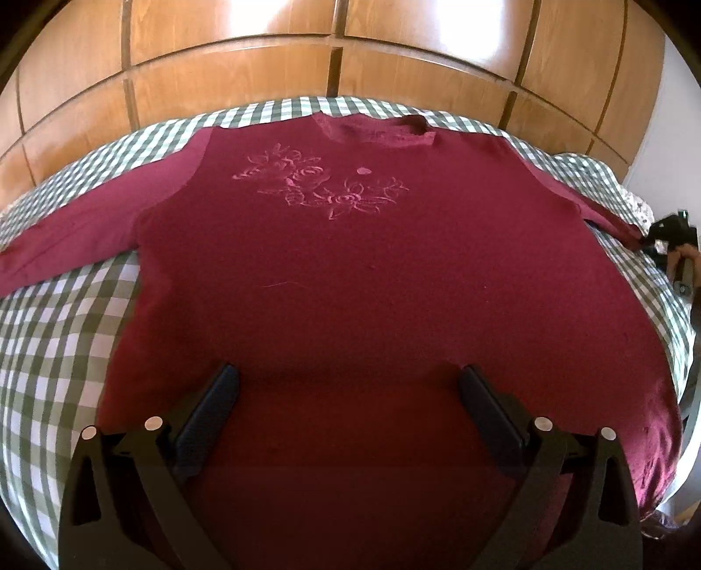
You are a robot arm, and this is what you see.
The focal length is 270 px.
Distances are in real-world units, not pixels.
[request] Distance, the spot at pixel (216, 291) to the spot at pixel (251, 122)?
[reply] 29.4 cm
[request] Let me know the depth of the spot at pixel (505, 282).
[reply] 14.8 cm
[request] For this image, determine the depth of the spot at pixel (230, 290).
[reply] 12.3 cm
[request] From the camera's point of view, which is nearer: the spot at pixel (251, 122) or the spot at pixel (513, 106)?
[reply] the spot at pixel (251, 122)
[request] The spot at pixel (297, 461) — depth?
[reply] 8.2 cm
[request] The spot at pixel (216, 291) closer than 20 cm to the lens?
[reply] yes
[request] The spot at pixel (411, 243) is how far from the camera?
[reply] 15.7 cm
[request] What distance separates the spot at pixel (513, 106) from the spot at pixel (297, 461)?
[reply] 70.5 cm
